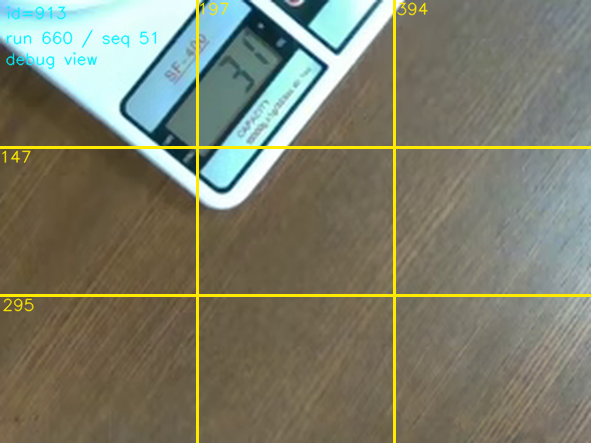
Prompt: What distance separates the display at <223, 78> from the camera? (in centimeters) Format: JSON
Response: {"result_cm": 28.1}

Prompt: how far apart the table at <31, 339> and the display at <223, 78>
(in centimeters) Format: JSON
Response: {"result_cm": 13.5}

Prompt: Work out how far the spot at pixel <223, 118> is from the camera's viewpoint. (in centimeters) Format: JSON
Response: {"result_cm": 28.1}

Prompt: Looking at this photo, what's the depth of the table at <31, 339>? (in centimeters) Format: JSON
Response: {"result_cm": 27.9}

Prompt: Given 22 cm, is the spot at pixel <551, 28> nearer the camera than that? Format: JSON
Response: {"result": false}

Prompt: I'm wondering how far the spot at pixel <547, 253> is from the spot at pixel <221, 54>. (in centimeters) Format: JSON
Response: {"result_cm": 15.9}

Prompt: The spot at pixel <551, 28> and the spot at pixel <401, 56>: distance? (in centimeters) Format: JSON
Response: {"result_cm": 6.5}

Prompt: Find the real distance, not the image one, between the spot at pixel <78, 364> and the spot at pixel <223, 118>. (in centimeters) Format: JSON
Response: {"result_cm": 11.9}

